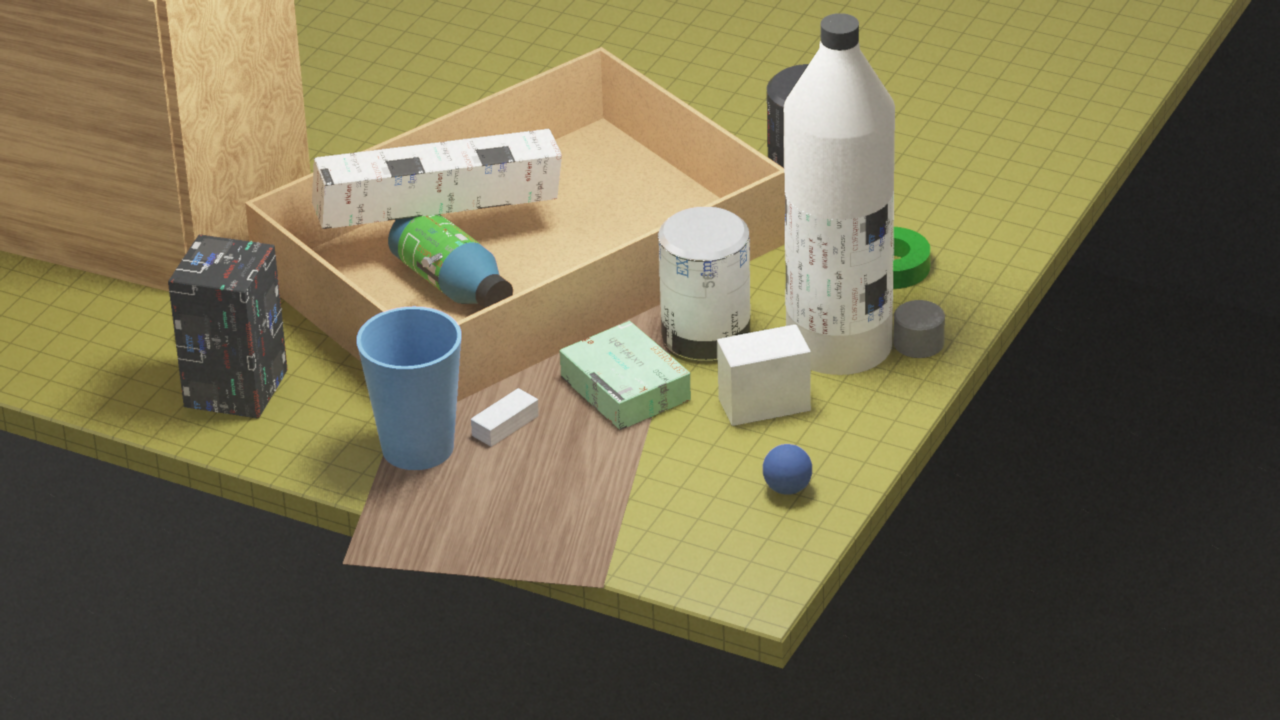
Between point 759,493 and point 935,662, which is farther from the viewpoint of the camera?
point 935,662

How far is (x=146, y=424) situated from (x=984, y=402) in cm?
167.9

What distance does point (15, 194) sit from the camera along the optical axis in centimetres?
326.9

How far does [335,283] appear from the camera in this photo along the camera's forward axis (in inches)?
124.00

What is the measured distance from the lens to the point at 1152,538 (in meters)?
4.364

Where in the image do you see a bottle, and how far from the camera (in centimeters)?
(457, 264), 319.3 centimeters

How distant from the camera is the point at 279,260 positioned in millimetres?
3220

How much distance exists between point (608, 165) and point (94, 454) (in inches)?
21.91

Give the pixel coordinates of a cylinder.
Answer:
(919, 329)

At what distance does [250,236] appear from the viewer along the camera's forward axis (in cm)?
324.8

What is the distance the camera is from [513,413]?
307.7cm

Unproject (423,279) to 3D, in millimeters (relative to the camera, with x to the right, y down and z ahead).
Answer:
(-185, -69, 3257)

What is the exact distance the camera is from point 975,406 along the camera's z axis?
457.2 cm

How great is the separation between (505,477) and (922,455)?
1.102 ft

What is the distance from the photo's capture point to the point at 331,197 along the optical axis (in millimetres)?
3195

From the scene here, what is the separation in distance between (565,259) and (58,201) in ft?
1.427

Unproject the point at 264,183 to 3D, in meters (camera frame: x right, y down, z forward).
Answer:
(-0.326, -0.153, 3.315)

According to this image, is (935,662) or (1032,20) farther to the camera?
(935,662)

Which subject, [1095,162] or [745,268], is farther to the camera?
[1095,162]
